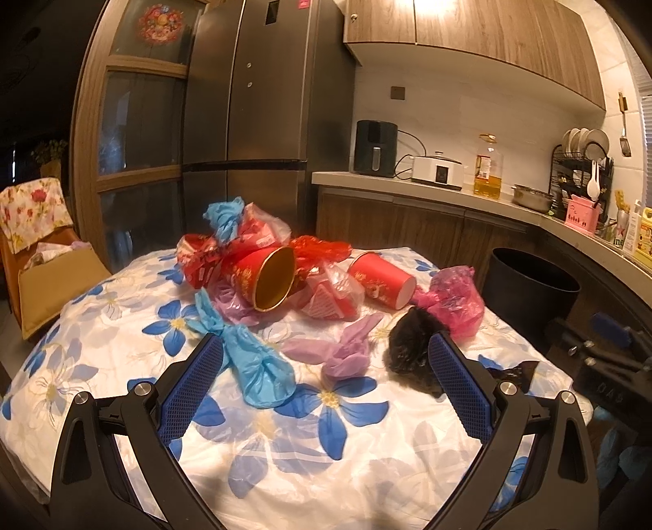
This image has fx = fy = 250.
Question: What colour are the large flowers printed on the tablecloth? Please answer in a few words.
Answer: Mostly blue, some greyish.

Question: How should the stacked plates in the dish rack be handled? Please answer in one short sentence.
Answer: They should be lifted one at a time with a gentle but secure grip, as they may break.

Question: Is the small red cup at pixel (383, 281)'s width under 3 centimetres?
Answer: No.

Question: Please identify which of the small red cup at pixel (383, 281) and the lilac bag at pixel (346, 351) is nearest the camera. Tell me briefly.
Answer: The lilac bag is nearer the lens.

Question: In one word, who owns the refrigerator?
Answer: Unknown

